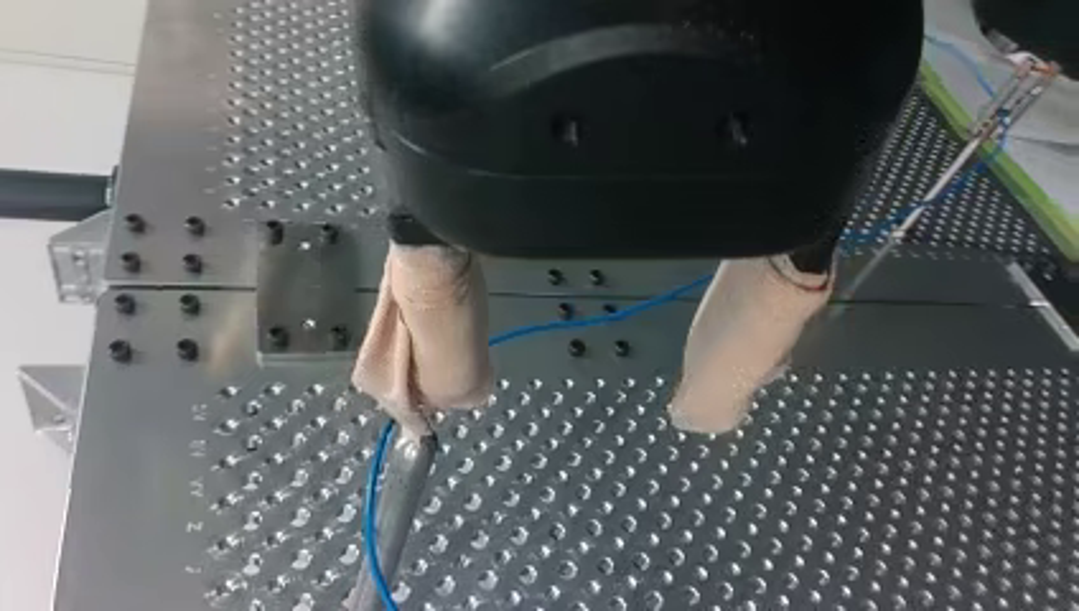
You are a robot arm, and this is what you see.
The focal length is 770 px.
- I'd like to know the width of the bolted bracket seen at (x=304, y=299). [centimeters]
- About 5.0cm.
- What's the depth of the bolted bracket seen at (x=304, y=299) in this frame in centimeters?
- About 42.5cm.
